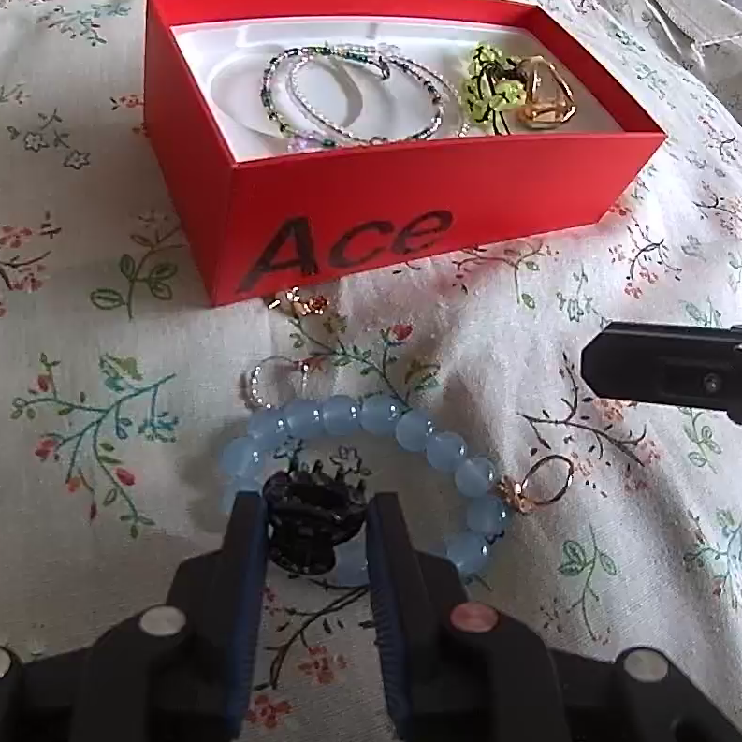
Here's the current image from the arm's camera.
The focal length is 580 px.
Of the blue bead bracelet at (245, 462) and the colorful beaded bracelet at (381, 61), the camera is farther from the colorful beaded bracelet.
